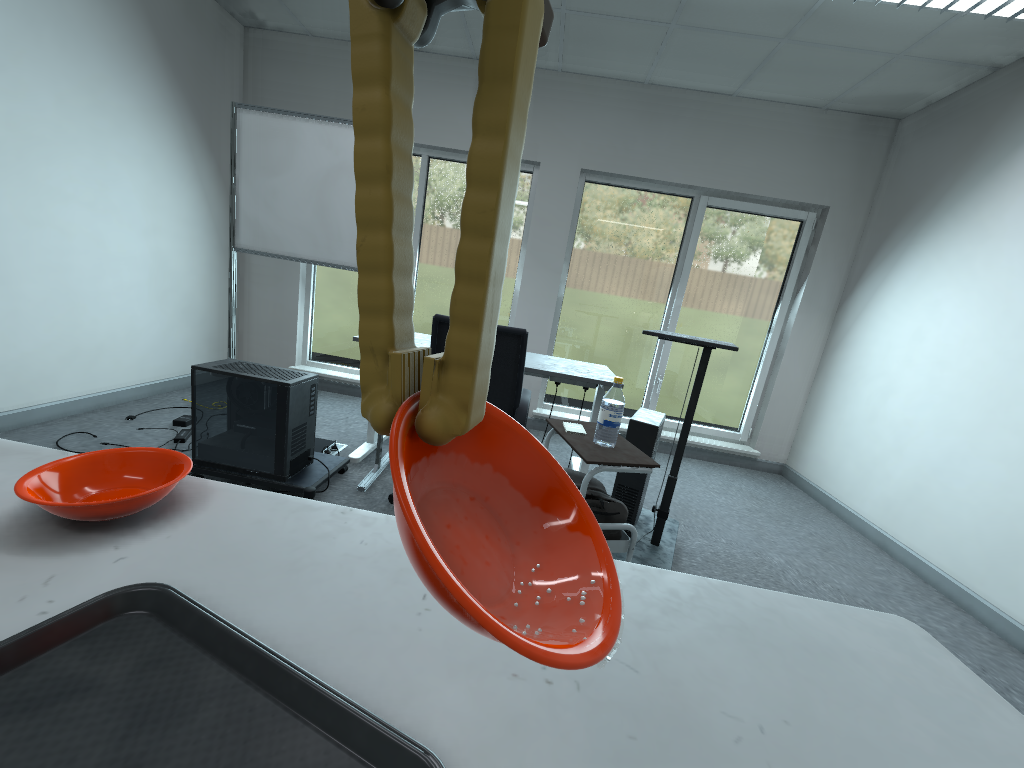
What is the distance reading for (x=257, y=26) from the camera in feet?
9.79

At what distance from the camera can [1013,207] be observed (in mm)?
1998

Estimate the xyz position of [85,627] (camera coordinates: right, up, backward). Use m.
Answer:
(-0.359, -0.205, -0.338)

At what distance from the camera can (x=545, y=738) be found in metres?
0.32

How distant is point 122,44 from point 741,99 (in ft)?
12.68

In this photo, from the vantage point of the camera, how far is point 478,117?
166 millimetres

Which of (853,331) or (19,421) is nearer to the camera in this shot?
(19,421)

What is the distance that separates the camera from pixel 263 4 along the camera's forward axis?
2.71 metres

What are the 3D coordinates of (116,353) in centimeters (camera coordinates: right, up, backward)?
(-248.4, 19.2, -252.2)

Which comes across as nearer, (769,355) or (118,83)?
(118,83)

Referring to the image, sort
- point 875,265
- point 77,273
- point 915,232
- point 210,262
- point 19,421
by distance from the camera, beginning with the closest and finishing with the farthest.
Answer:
point 19,421
point 77,273
point 915,232
point 875,265
point 210,262

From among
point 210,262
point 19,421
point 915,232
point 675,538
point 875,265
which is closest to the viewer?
point 675,538

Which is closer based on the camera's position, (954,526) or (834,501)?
(954,526)

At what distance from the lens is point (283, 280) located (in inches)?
133.26

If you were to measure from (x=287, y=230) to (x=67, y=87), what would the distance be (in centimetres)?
137.2

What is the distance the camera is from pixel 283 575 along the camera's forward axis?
0.44m

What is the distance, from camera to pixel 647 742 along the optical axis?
32.7 centimetres

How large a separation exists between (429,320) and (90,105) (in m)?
3.28

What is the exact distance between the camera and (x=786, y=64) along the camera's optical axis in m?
2.43

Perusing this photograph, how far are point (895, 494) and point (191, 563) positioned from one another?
127.79 inches

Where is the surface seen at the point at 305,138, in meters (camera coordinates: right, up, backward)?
(-0.982, 1.168, -1.910)

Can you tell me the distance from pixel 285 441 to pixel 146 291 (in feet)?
6.02

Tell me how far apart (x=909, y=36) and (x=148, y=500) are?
352.1 cm
